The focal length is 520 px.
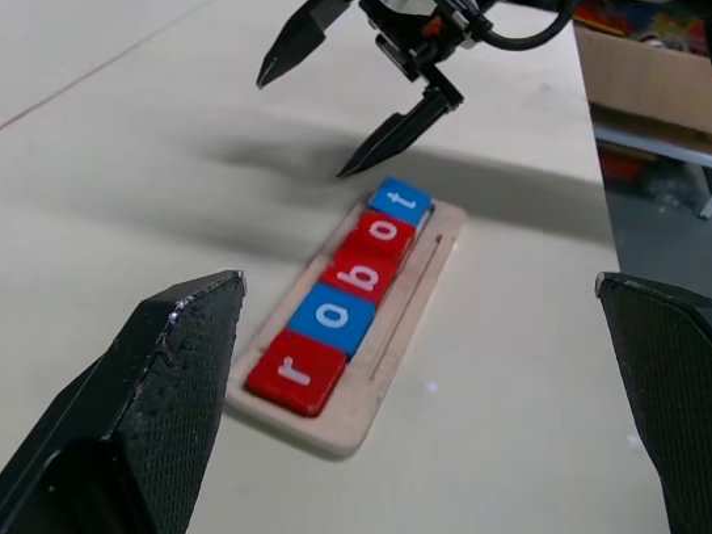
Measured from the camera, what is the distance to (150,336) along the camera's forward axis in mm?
70

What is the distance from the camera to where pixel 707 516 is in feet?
0.23

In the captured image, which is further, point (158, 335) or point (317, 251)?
point (317, 251)

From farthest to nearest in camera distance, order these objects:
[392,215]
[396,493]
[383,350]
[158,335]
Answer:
[392,215]
[383,350]
[396,493]
[158,335]

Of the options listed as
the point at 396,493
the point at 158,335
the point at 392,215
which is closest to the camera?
the point at 158,335

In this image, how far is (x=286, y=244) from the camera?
0.29 meters

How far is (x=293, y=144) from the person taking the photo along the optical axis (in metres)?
0.36

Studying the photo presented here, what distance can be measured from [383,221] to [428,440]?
0.12m

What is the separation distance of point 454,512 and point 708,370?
0.488 feet

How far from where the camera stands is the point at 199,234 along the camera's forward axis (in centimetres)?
28.8

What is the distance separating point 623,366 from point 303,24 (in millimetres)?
274

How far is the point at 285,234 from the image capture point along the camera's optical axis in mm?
296

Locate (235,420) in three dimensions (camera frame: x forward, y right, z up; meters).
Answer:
(0.211, -0.048, -0.061)

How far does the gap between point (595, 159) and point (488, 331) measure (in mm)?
228

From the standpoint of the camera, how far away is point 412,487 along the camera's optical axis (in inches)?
7.86

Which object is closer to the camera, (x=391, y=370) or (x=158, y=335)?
(x=158, y=335)

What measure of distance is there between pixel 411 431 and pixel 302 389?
0.05 metres

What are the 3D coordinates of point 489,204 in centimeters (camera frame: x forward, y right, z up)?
(34.3, 9.0, 4.2)

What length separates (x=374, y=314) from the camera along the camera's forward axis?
25.0 cm

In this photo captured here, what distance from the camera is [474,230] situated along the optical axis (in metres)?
0.32

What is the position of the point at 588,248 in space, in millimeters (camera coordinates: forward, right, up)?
(321, 147, 12)

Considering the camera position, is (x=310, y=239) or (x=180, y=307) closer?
(x=180, y=307)

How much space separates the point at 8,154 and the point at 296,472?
277mm
